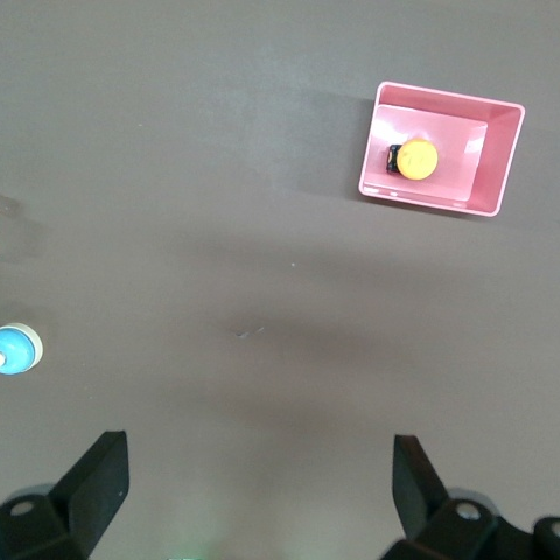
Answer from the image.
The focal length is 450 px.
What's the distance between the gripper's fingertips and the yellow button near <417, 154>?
It's 35 centimeters.

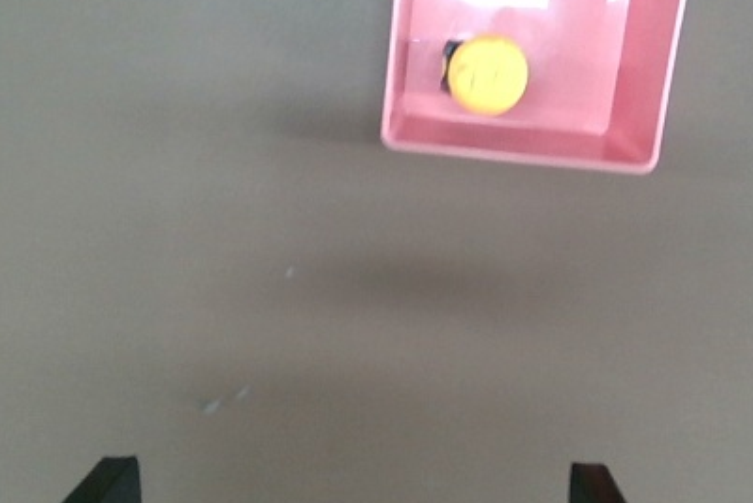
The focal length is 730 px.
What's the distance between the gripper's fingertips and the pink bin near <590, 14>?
It's 34 centimeters.

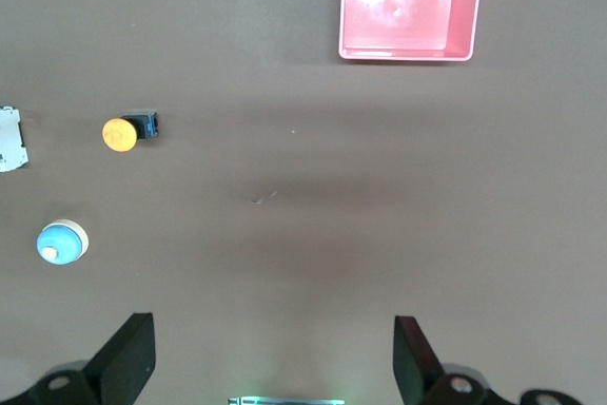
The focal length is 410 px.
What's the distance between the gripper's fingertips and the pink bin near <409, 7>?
It's 44 centimeters.

